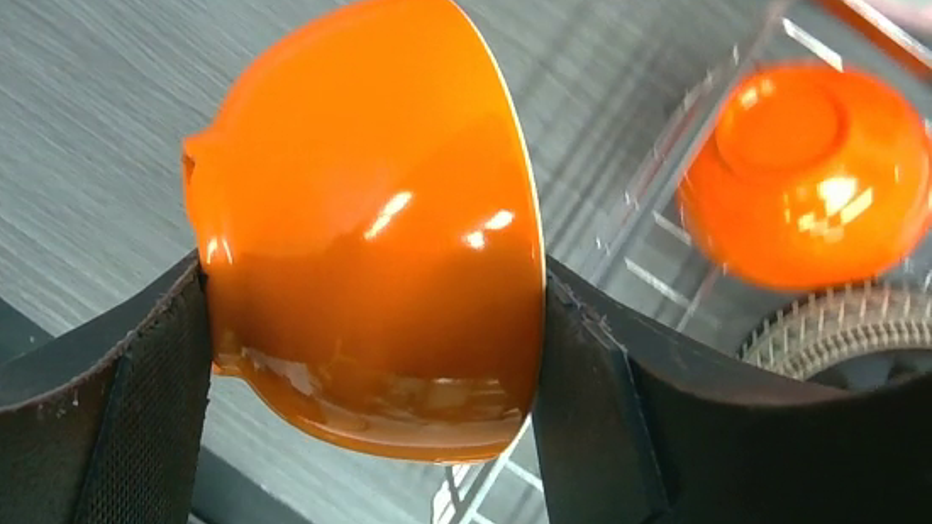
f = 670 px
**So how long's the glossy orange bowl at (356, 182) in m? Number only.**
0.094

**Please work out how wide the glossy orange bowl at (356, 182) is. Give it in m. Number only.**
0.065

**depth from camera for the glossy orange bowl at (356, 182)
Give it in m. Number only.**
0.119

